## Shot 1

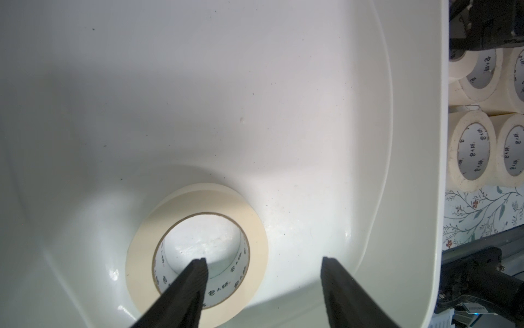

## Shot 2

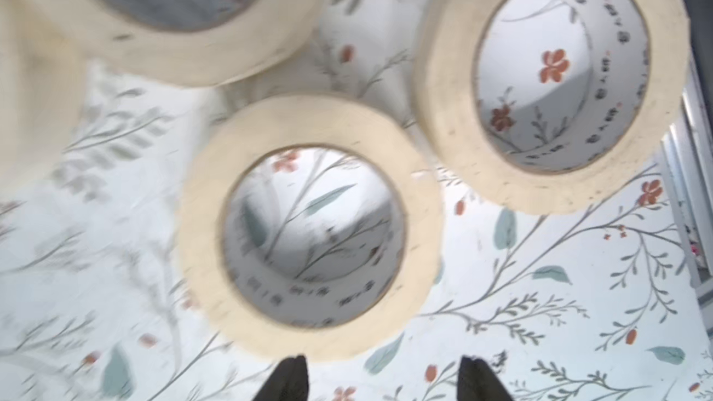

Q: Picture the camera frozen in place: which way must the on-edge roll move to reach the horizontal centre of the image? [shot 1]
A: Left.
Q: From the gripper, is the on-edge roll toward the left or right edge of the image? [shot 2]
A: Left.
